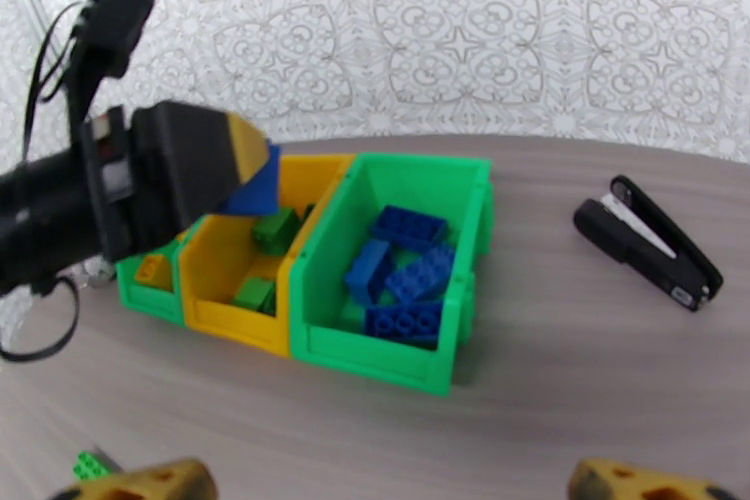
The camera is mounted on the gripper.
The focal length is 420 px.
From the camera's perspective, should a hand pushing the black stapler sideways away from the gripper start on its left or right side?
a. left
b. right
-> a.
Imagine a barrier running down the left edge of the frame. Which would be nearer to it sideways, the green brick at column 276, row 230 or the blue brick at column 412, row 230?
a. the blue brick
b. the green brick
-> b.
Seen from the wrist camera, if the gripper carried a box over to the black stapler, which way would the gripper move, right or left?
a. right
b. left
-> a.
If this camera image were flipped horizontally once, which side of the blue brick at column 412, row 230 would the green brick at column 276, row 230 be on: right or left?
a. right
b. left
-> a.
